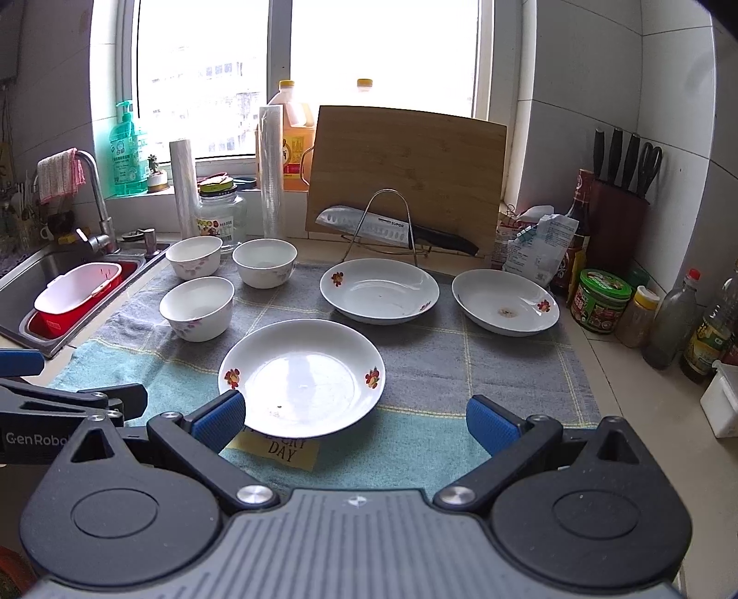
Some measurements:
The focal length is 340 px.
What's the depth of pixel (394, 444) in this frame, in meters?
About 0.324 meters.
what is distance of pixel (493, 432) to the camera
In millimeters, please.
About 106 millimeters.
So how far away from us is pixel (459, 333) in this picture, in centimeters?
About 47.7 centimeters.
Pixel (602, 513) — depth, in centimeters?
About 4.2 centimeters.
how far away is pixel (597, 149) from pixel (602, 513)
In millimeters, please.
About 669 millimeters.
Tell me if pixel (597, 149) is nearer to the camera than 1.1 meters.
Yep.
